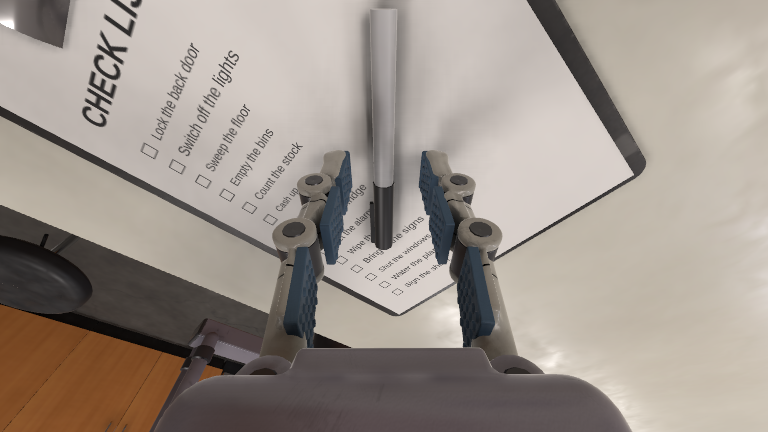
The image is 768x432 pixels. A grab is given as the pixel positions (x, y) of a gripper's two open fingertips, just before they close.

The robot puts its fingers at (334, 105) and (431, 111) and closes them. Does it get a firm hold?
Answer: Yes

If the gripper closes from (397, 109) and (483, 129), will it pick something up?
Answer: No

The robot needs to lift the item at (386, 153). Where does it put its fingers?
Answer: [[354, 152], [412, 154]]

